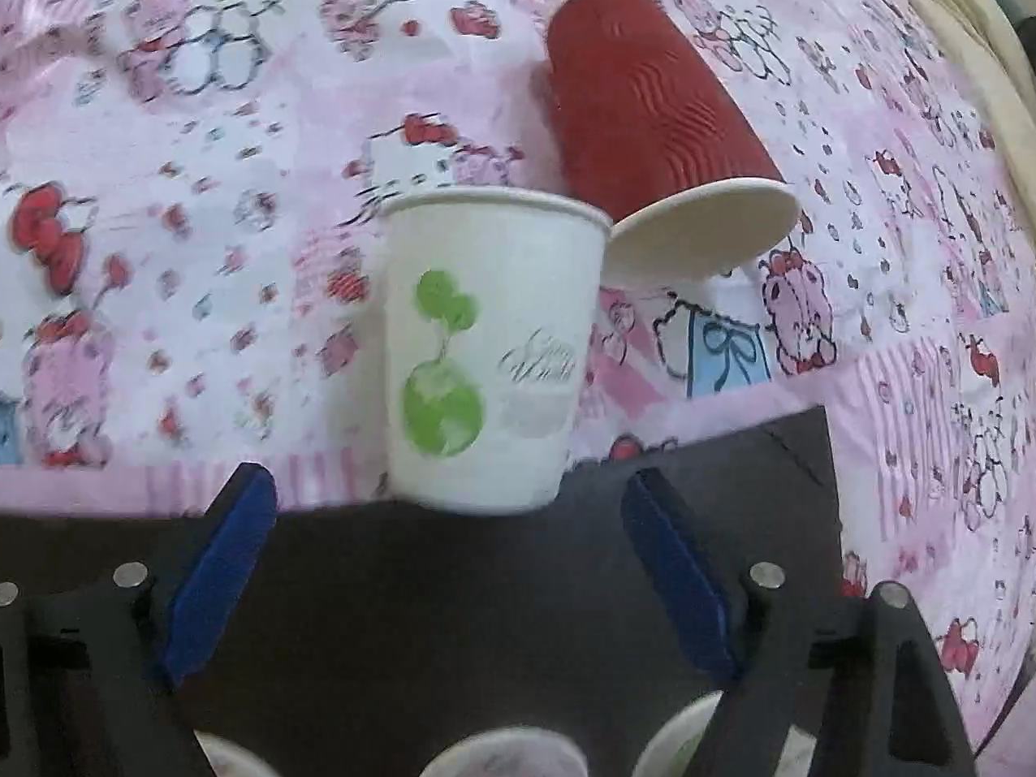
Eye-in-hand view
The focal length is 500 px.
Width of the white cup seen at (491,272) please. 54mm
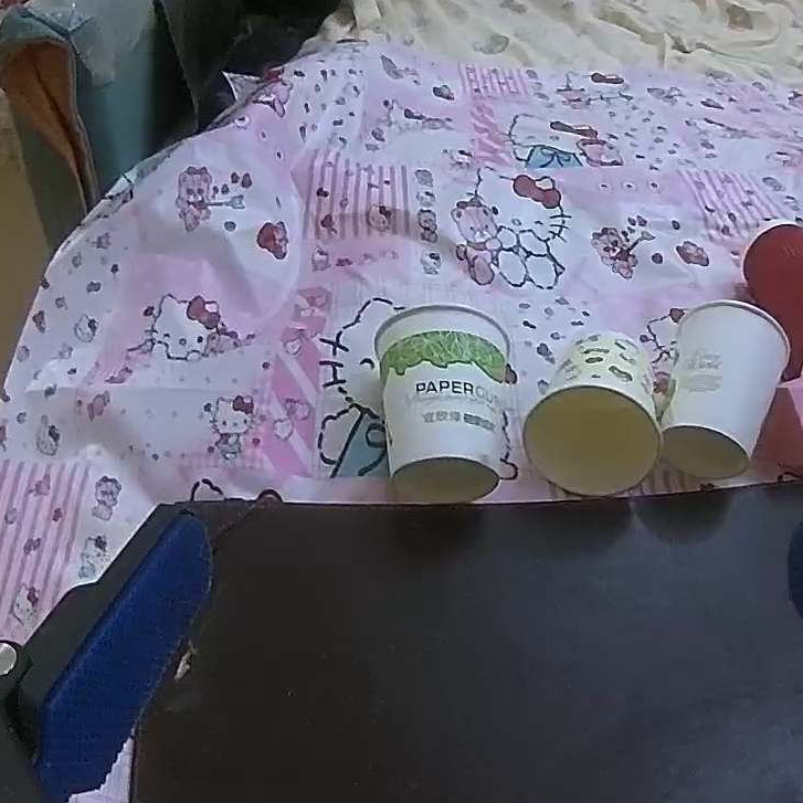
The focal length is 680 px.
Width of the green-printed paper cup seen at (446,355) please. 59mm
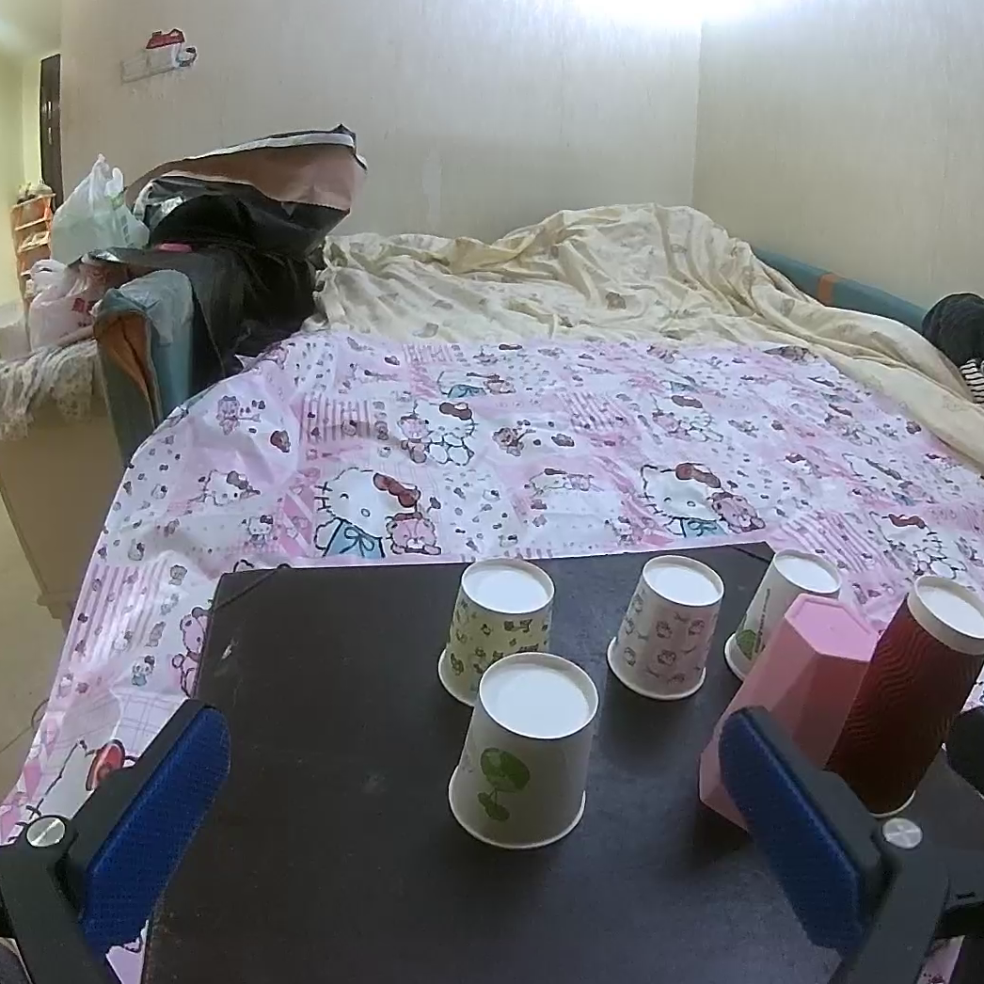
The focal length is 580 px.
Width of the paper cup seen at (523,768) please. 55mm
